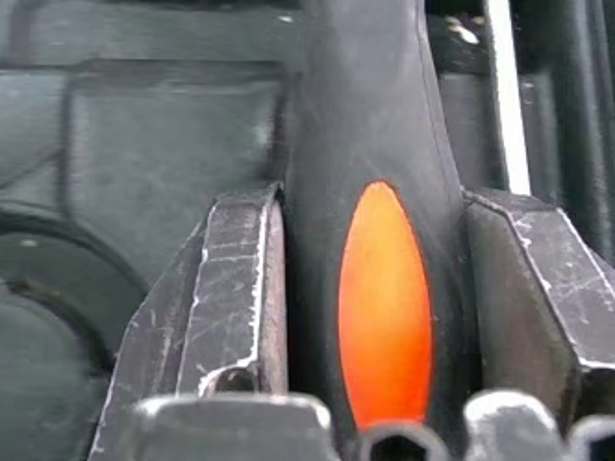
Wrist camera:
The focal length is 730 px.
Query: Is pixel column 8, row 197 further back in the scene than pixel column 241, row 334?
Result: Yes
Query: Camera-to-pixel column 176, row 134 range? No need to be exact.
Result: Approx. 108 mm
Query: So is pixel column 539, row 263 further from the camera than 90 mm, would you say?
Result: No
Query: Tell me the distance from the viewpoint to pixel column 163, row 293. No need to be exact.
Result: Approx. 72 mm
